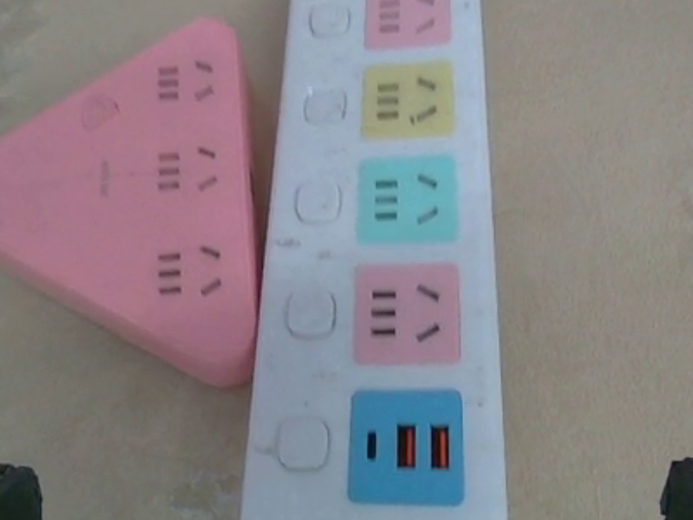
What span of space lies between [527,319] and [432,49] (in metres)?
0.11

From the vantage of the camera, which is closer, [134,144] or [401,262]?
[401,262]

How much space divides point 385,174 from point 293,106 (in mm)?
48

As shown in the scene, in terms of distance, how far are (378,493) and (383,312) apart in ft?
0.18

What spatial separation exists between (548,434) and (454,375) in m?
0.04

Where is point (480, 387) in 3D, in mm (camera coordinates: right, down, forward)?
(40, 38, 204)

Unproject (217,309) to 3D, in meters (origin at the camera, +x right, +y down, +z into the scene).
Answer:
(-0.043, 0.017, 0.228)

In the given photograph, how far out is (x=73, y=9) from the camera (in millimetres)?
345

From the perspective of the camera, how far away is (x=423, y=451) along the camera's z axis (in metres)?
0.20

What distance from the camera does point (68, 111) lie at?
26.3 cm

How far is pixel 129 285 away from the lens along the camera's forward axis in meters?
0.23

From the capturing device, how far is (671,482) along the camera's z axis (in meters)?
0.09

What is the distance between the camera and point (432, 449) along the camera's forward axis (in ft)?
0.66

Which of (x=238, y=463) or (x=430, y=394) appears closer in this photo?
(x=430, y=394)

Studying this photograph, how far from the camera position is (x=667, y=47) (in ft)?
0.92

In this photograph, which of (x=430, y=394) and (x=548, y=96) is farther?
(x=548, y=96)

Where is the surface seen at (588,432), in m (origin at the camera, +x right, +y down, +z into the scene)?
(0.080, 0.057, 0.223)

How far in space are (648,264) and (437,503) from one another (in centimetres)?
11.8

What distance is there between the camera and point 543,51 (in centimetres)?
28.9

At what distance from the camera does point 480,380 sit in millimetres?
205

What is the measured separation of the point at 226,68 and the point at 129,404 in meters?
0.14

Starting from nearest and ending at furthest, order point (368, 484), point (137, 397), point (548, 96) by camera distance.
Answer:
1. point (368, 484)
2. point (137, 397)
3. point (548, 96)

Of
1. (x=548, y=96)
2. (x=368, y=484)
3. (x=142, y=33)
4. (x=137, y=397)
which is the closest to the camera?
(x=368, y=484)
